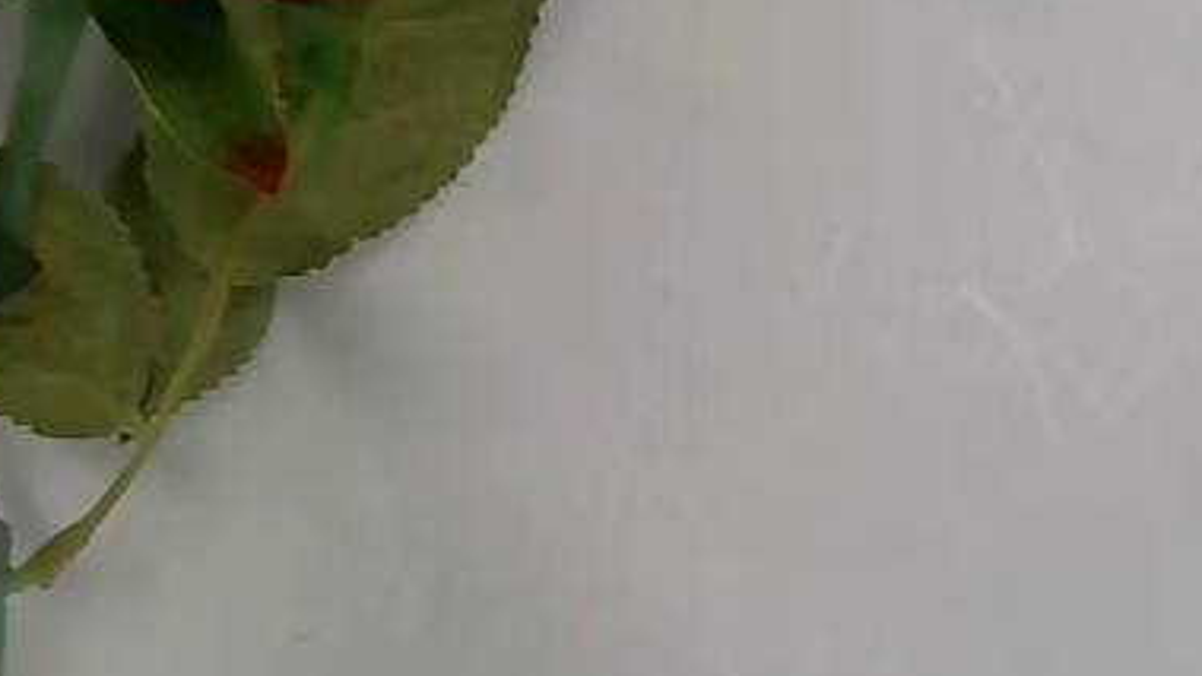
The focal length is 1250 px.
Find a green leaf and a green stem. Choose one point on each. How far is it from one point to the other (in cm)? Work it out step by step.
Green leaf: pixel (84, 344), depth ≈ 15.5 cm
Green stem: pixel (52, 33), depth ≈ 13.6 cm
Gap in the image plane ≈ 3.6 cm
Depth gap = 15.5 - 13.6 = 1.9 cm
Distance = √(gap in the image plane² + depth gap²) = √(3.6² + 1.9²) = 4.1 cm
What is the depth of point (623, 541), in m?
0.182
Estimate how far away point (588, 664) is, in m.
0.188
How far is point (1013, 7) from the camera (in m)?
0.162
